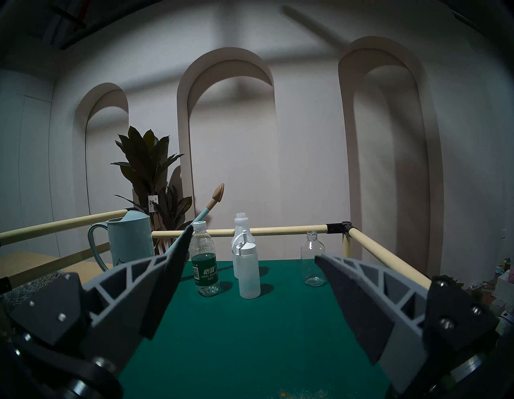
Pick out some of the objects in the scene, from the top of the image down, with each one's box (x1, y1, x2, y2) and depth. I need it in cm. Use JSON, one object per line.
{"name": "green potted plant", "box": [111, 126, 192, 254], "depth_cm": 135.2}
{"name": "light blue pitcher", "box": [88, 210, 155, 271], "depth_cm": 46.2}
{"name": "white plastic bottle", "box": [231, 213, 255, 279], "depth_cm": 54.7}
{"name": "clear glass bottle", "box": [189, 221, 219, 297], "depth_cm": 46.8}
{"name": "white plastic bottle", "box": [235, 230, 261, 299], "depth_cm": 44.2}
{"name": "clear glass bottle", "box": [301, 231, 327, 287], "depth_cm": 48.8}

